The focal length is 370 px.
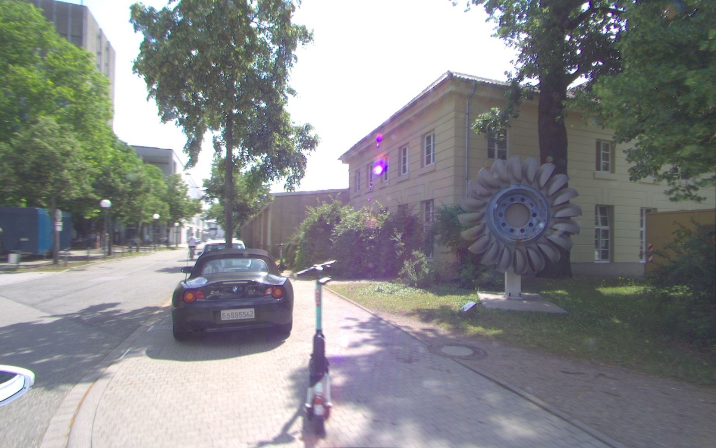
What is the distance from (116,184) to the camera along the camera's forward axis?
2646 centimetres

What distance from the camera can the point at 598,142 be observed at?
18675mm

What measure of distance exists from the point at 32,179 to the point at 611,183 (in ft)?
96.3

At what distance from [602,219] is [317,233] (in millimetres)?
15044

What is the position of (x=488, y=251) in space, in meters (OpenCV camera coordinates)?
(2.99, 0.46, 8.41)

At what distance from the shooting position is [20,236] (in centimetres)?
2117

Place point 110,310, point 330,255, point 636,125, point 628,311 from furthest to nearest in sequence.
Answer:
point 330,255, point 110,310, point 628,311, point 636,125

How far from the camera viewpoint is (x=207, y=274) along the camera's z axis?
5.58m

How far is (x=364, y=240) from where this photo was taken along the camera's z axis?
565 inches

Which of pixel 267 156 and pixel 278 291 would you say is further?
pixel 267 156

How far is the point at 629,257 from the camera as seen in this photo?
1872 centimetres

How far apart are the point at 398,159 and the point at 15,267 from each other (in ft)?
64.9

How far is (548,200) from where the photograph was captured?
306 inches

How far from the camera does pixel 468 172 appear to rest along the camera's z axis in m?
15.5

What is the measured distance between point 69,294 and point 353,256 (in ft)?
29.8

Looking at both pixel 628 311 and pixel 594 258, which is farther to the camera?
pixel 594 258

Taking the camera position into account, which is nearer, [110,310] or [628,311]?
[628,311]

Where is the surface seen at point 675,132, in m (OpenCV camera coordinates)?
(4.00, -1.20, 4.62)

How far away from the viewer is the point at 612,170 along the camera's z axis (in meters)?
18.7

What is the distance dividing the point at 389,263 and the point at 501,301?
6901 millimetres

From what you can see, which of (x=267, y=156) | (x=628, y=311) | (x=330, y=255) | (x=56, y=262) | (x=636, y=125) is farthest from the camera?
(x=56, y=262)

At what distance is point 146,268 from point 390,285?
15022 mm

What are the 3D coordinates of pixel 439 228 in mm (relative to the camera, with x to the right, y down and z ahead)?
(2623, -78, 11850)
